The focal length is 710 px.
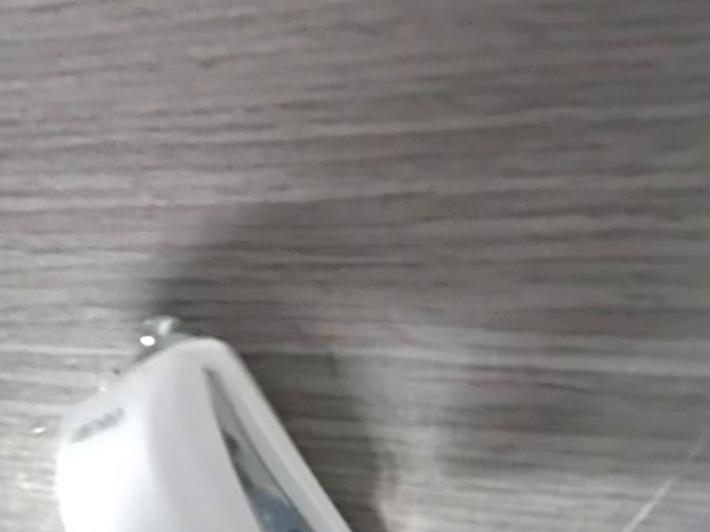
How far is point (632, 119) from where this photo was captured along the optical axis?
95 millimetres

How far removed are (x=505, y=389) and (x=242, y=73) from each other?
0.059 metres

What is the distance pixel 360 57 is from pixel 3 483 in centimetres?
10.2

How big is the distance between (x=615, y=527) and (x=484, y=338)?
0.115ft

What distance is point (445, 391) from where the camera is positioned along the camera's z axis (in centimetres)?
11.1

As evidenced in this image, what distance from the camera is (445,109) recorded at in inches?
3.88

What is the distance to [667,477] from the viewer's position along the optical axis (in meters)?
0.110

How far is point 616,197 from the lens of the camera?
98 millimetres

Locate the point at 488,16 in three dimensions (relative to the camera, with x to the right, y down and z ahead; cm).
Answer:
(1.7, -3.0, 9.4)

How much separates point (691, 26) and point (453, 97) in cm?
2.9

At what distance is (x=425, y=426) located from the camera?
11.3cm

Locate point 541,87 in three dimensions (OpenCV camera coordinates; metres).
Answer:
(0.024, -0.022, 0.096)

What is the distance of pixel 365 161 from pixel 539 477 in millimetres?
53

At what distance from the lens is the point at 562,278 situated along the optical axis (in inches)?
4.05

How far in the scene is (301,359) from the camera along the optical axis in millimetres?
113

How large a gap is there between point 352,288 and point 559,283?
0.097 ft

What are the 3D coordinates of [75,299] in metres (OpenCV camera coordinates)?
(-0.048, 0.005, 0.116)

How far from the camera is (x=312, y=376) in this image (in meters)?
0.114
